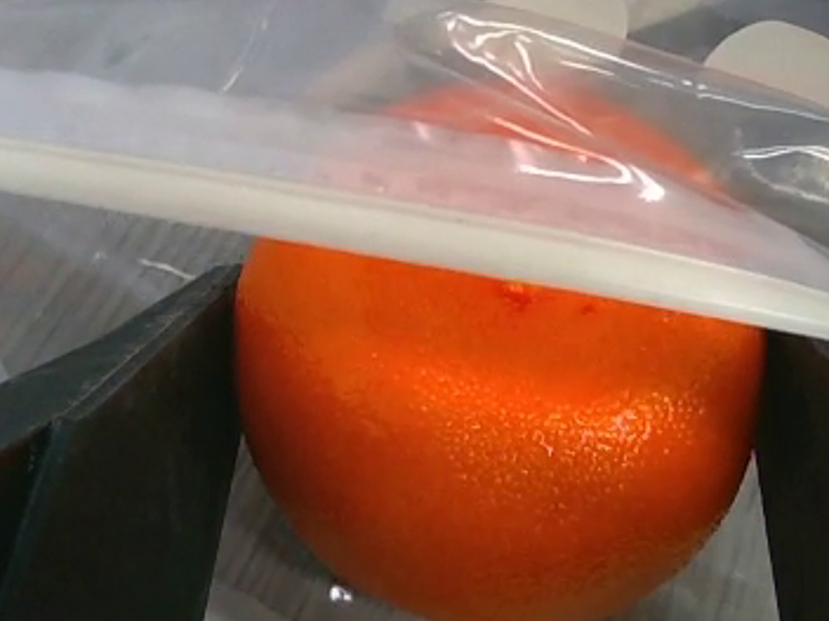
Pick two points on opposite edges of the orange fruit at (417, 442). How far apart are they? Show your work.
True size ≈ 6.3 cm
Opposite edges: (241, 412), (733, 497)
Size in the image = sqrt((733 - 241)^2 + (497 - 412)^2) = 499 px
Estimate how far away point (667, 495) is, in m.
0.108
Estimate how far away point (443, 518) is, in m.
0.104
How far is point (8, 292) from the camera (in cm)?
16.4
